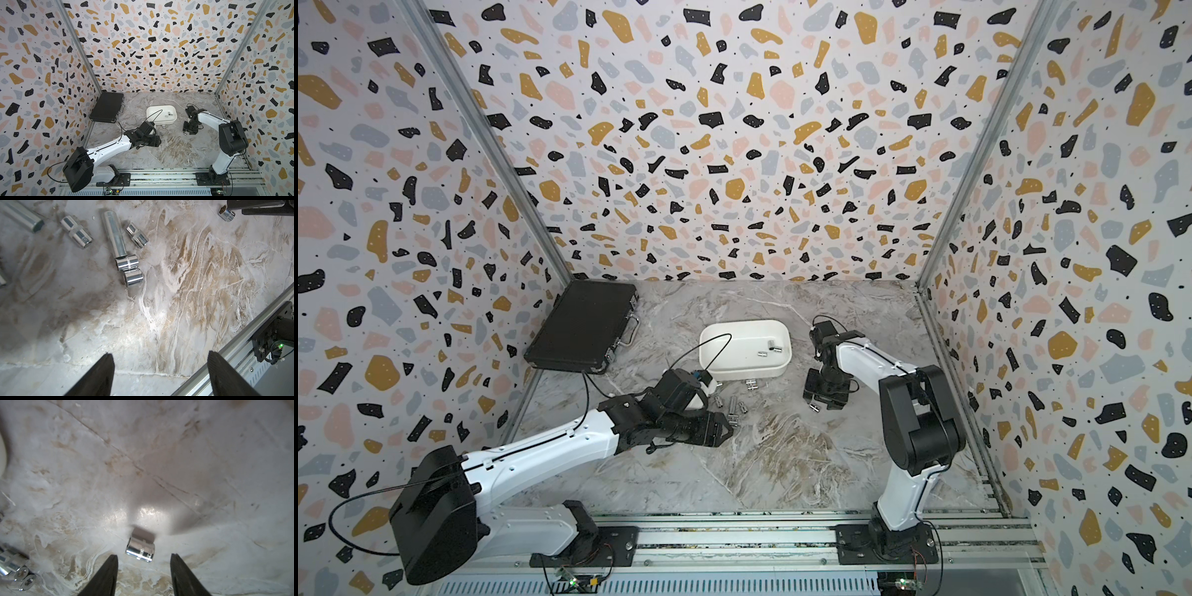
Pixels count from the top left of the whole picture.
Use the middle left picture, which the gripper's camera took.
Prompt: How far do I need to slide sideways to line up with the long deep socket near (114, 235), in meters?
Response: From here, 0.053 m to the left.

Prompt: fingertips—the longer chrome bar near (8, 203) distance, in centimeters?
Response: The fingertips are 17.1 cm from the longer chrome bar near (8, 203).

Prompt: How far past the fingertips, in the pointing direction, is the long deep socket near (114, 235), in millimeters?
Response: 94 mm more.

